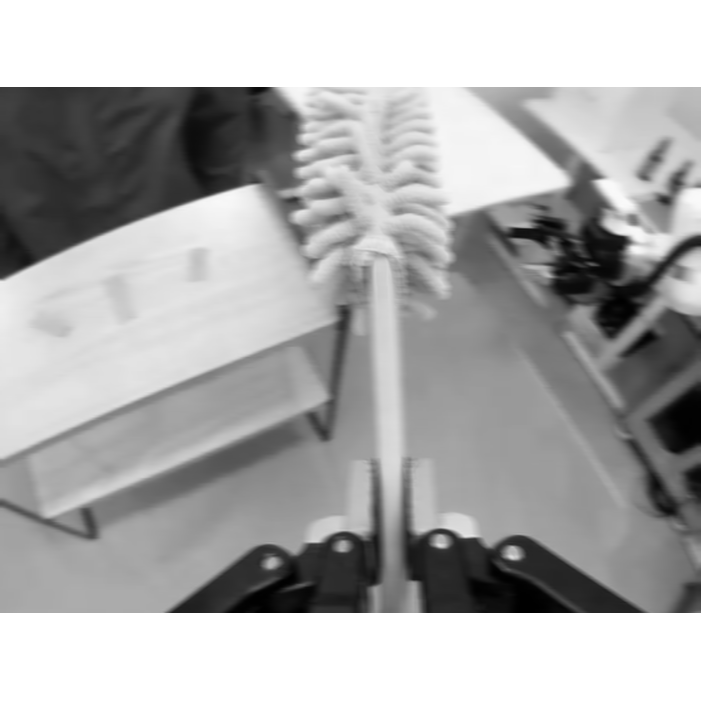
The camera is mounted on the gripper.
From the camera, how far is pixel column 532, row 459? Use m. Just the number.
0.717
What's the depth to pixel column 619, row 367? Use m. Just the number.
1.967
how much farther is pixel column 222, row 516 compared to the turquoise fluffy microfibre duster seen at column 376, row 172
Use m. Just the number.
0.460
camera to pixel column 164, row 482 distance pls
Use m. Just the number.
0.637
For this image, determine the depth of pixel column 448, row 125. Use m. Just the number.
1.202
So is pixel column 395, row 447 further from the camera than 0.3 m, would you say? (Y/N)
N.
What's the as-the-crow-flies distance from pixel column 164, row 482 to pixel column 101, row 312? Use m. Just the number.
0.351
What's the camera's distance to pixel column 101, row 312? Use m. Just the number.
0.380
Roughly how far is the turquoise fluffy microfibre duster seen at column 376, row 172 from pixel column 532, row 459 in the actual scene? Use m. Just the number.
0.677
